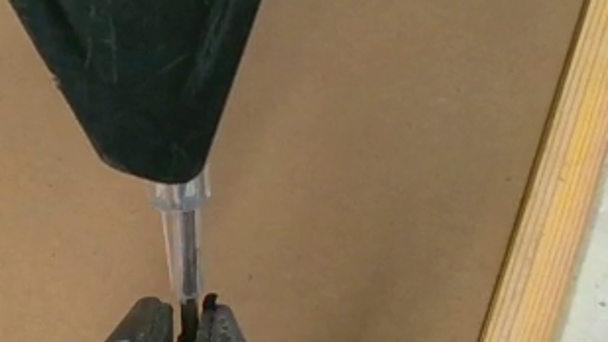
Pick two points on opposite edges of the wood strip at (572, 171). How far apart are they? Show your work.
Physical size: about 1.6 cm
Endpoints: (538, 161), (602, 180)
Apparent size = sqrt((602 - 538)^2 + (180 - 161)^2) = 67 px
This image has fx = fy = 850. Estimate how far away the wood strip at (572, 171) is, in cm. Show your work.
Distance = focal length * physical size / apparent size = 850 * 1.6 / 67 = 20.3 cm
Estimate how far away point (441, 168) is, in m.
0.235
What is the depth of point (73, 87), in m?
0.103
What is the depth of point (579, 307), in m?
0.222
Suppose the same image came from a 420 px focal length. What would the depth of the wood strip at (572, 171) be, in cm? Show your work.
Distance = focal length * physical size / apparent size = 420 * 1.6 / 67 = 10.0 cm
